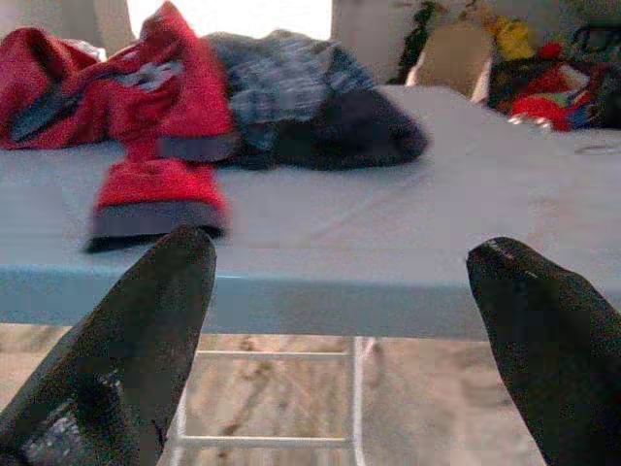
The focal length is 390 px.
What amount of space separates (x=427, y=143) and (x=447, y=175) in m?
0.04

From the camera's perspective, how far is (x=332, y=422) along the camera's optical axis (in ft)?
2.90

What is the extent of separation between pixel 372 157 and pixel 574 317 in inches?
10.87

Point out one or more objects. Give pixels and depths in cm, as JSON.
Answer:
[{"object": "dark checked fabric", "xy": [281, 79], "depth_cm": 33.9}]

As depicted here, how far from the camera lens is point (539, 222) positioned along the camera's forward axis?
0.27 m

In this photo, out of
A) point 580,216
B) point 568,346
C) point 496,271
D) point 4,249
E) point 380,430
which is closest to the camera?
point 568,346

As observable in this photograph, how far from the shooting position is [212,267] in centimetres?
10.1

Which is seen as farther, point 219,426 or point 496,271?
point 219,426

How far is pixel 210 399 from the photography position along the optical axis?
93.7cm

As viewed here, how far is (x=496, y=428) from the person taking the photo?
881 millimetres

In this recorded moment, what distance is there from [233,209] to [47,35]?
10.18 inches

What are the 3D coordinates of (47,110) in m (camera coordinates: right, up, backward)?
(-0.238, 0.108, -0.349)

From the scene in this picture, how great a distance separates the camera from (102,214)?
213 mm

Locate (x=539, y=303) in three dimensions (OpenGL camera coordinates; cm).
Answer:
(4.4, -1.4, -7.5)

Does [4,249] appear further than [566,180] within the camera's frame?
No

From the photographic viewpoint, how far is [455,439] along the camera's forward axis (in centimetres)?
86.0

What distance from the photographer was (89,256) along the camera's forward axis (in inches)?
8.14

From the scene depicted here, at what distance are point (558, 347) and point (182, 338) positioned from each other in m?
0.07
